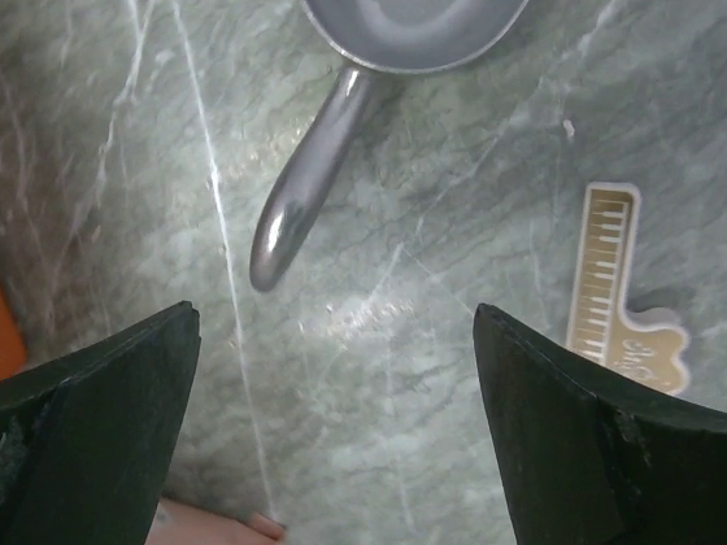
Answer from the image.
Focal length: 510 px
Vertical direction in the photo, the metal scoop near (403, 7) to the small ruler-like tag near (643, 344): down.
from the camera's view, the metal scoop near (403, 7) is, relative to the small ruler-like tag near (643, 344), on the left.
